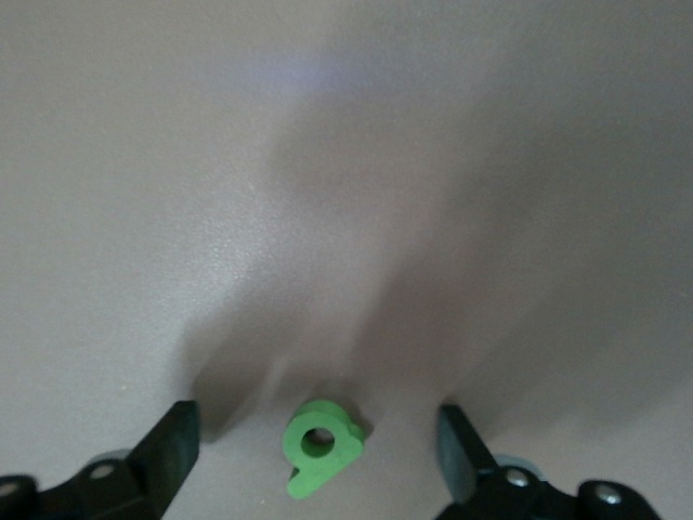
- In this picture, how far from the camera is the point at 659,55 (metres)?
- 0.120 metres
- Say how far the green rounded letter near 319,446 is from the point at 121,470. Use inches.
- 2.5 inches
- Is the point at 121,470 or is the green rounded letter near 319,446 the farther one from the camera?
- the green rounded letter near 319,446
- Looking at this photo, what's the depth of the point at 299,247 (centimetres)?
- 13.8 centimetres
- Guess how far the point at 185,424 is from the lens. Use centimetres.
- 14.0 centimetres
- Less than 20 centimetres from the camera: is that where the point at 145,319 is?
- yes
